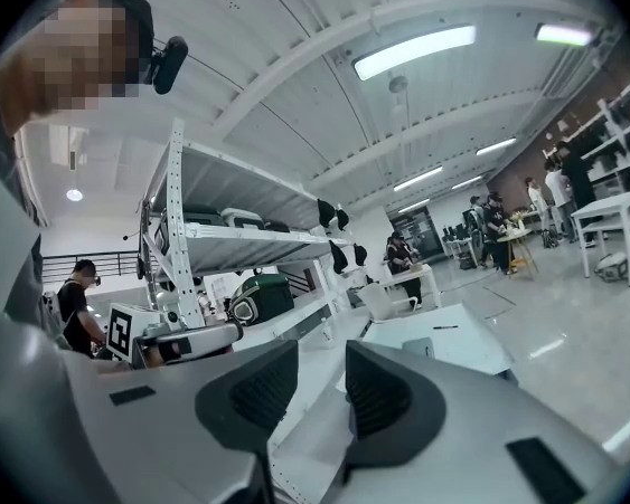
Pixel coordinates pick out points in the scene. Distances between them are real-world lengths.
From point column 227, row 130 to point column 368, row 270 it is 5.4 m.
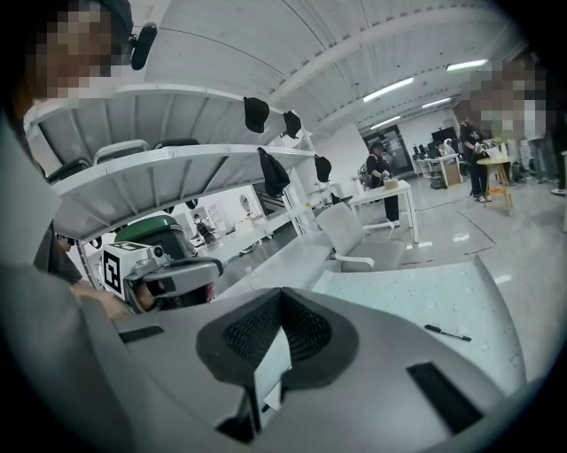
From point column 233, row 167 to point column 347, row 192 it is 4.6 m.
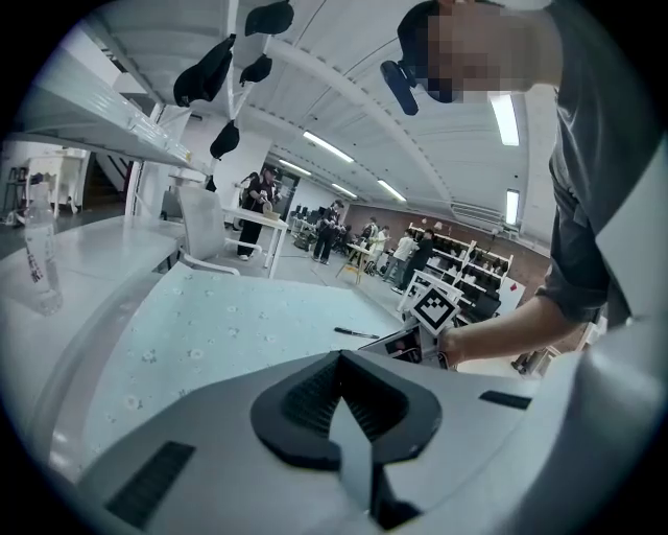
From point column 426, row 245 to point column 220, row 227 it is 3.9 m.
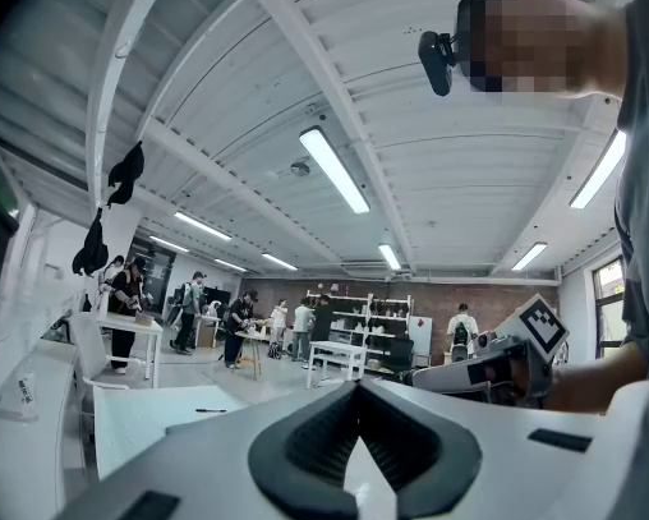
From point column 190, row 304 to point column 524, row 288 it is 7.7 m.
